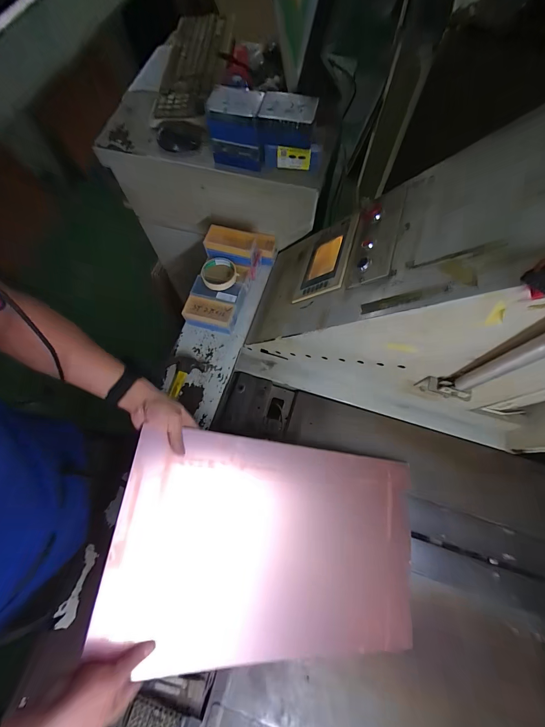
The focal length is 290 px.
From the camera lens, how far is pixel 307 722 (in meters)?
0.545

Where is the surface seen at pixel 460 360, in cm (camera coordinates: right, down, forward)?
(31.6, -0.4, 48.9)

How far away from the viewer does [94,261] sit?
1.410 metres

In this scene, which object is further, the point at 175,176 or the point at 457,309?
the point at 175,176

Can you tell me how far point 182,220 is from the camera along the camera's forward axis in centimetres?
83.8

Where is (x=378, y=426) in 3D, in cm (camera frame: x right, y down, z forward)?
(25.9, 15.4, 71.3)

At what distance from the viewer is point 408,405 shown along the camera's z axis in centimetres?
74.9

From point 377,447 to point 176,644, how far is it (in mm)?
517

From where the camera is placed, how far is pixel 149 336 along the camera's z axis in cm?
158.8

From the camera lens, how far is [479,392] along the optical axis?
56.6cm

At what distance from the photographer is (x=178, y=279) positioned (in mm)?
1275

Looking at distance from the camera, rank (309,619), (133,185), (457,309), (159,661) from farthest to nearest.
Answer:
1. (133,185)
2. (309,619)
3. (159,661)
4. (457,309)

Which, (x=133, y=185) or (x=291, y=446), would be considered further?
(x=133, y=185)

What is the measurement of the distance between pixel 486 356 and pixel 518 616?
0.588m

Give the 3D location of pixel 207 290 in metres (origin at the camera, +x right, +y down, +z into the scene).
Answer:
(-0.165, -0.184, 0.732)

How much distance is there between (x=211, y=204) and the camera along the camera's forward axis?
760 mm

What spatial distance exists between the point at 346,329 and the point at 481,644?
0.700 metres

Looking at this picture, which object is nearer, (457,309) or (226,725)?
(457,309)

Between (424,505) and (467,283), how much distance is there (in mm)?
535

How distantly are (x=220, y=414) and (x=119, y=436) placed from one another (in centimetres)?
22.9

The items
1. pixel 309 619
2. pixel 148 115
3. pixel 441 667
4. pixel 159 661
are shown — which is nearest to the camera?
pixel 159 661

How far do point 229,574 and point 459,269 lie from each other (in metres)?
0.620

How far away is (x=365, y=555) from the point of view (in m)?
0.591
